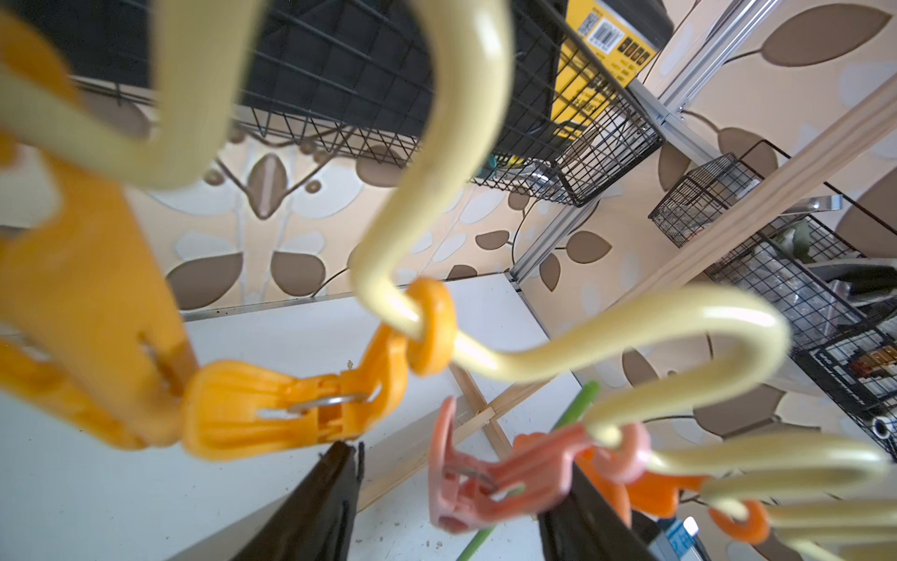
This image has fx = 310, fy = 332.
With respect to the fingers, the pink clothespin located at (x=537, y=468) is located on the right.
